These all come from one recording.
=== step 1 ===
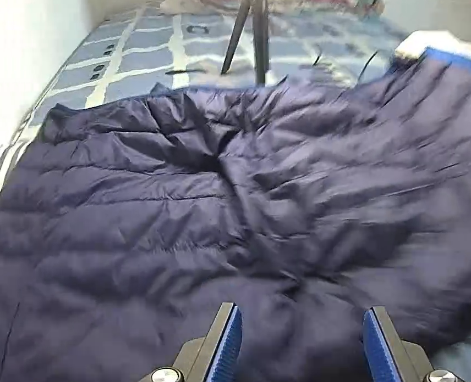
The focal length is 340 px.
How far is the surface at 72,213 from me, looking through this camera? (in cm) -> Approx. 27.3 cm
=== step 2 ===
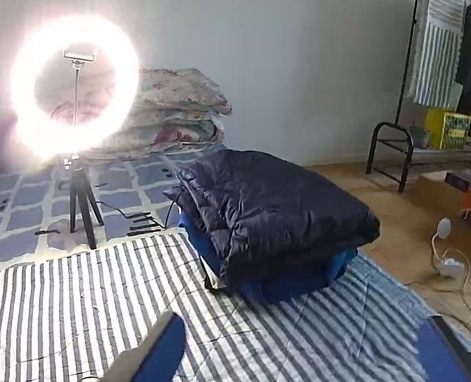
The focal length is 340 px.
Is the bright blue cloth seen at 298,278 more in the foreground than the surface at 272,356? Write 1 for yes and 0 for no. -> 0
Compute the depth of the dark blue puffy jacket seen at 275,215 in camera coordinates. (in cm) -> Approx. 52.0 cm
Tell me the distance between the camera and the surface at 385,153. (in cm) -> Approx. 231.3 cm
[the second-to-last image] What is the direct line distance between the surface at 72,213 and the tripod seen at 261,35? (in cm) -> Approx. 38.3 cm
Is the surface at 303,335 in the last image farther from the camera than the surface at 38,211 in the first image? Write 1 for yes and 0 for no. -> 1
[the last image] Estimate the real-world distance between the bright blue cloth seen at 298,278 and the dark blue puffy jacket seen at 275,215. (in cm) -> Approx. 11.5 cm
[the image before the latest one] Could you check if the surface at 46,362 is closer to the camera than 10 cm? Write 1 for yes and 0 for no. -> 0
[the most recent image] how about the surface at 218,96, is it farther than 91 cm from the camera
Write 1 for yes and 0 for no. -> 1
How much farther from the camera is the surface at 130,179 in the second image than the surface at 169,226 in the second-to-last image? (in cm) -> 82.9 cm
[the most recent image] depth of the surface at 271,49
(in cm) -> Approx. 179.3 cm
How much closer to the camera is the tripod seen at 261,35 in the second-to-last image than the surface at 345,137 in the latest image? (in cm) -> 175.1 cm
